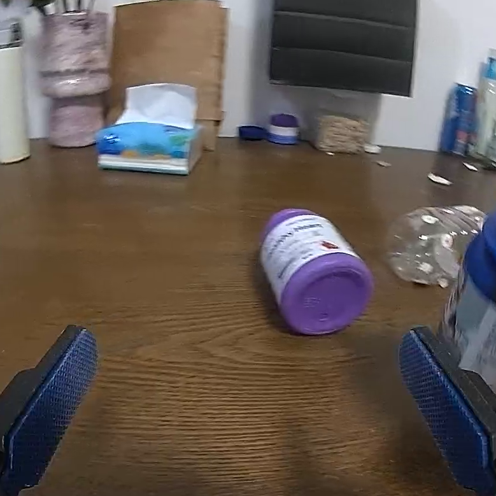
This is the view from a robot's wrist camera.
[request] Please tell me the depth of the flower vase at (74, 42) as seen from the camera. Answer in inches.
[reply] Estimated at 22.0 in.
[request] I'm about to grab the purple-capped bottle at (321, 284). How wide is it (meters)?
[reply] About 0.059 m, judging by the image.
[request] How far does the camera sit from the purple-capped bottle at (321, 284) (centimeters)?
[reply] Somewhere near 24.3 cm.
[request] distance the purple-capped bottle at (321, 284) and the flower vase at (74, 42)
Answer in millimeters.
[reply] 570 mm or so.
